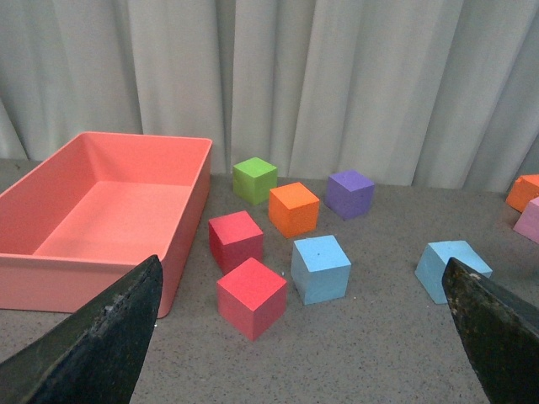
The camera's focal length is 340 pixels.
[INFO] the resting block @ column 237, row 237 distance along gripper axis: 29.4 centimeters
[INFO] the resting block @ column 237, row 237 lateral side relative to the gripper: left
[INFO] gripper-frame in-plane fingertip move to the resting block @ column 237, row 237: left by 5.3 centimeters / down by 19.6 centimeters
